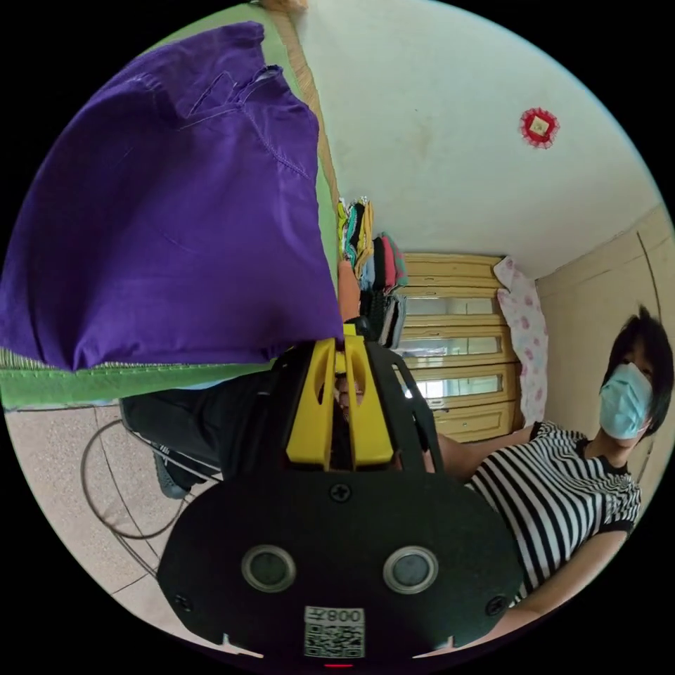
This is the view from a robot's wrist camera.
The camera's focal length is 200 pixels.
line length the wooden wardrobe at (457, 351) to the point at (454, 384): 0.3 meters.
